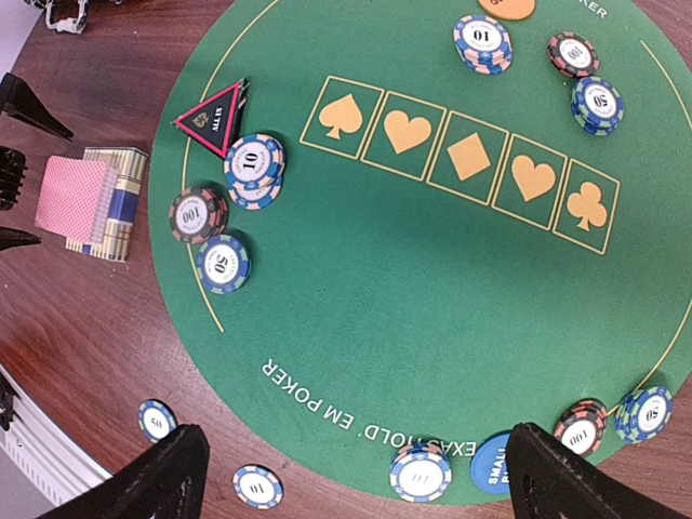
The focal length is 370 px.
| TCP correction for the red-triangle marker (cm) | left by 10.4, then up by 7.8 |
| gripper advance to level with the red-triangle marker (cm) | 19.8 |
